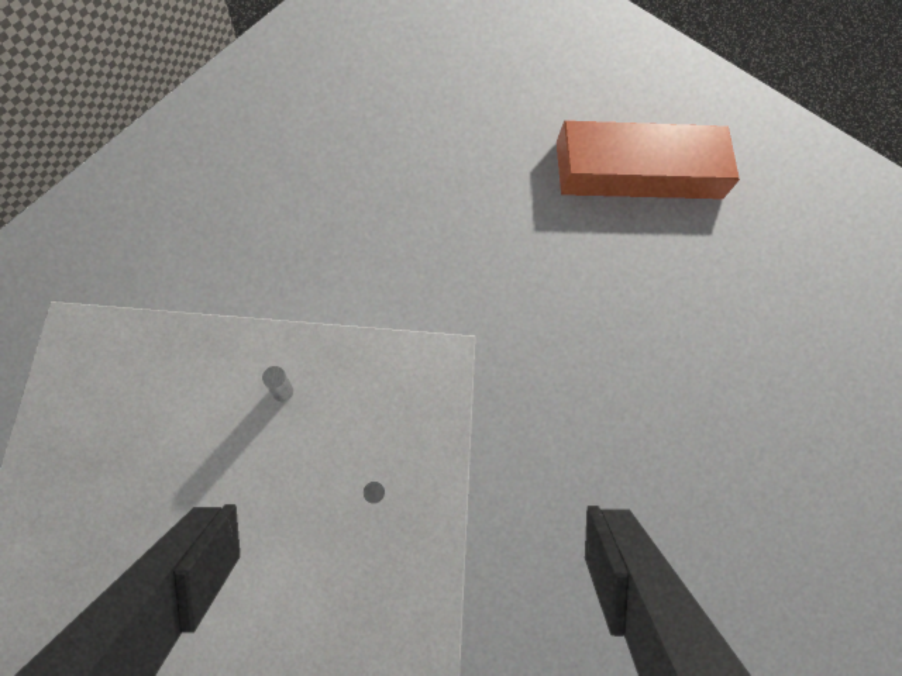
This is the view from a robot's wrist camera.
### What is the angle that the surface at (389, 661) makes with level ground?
0°

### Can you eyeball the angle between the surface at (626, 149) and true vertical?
90°

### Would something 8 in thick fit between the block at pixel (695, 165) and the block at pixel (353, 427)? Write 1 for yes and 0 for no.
0

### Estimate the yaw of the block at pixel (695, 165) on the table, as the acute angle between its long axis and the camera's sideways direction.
1°

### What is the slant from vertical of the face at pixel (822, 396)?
90°

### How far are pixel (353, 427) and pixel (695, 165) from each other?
9 in

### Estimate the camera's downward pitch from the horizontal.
69°

